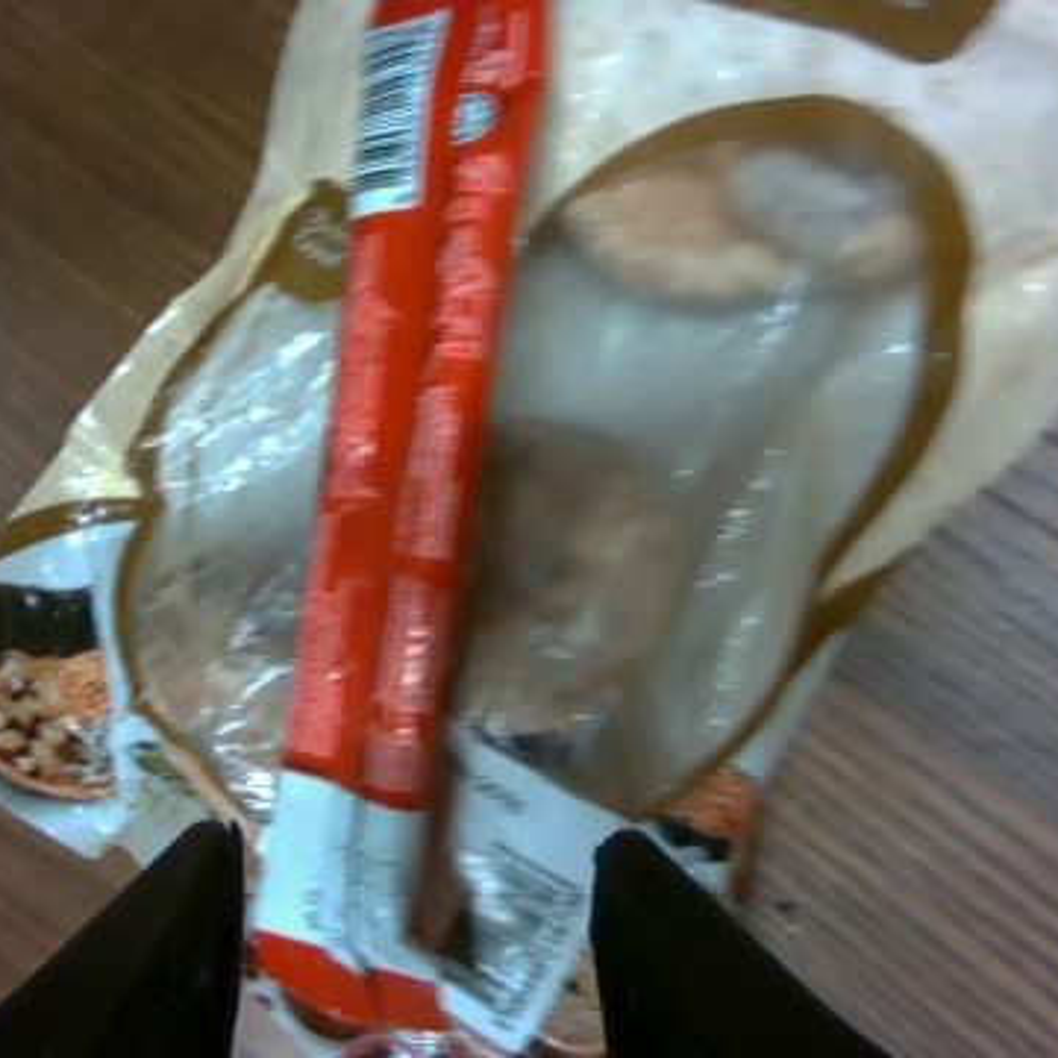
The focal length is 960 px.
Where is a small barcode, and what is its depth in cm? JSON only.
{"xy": [530, 906], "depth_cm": 13.4}
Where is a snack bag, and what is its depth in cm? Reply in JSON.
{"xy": [868, 195], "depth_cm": 12.4}
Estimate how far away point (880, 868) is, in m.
0.142
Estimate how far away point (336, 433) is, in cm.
14.3
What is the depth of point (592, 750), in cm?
13.5
